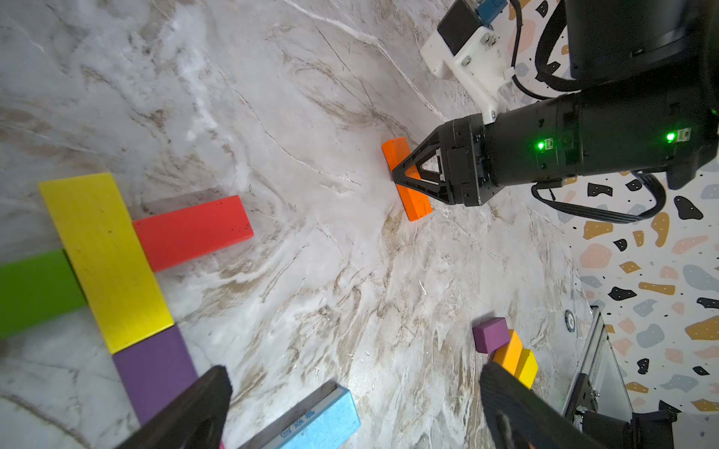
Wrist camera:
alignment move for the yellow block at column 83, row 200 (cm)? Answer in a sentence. The horizontal and vertical correction to target the yellow block at column 83, row 200 is 14.3 cm left and 4.2 cm up.
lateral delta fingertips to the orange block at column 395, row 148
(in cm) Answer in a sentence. Measured sideways from the fingers, the position of the orange block at column 395, row 148 is 4.5 cm right.
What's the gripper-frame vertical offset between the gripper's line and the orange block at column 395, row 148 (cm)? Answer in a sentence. To line the gripper up with the orange block at column 395, row 148 in its own frame, it must move 4.0 cm up.
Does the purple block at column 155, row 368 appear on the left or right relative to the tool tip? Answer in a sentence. To line up with the purple block at column 155, row 368, the gripper must shift left.
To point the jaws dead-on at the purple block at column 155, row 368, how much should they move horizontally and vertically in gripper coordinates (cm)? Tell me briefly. You'd move 10.8 cm left and 3.5 cm down.
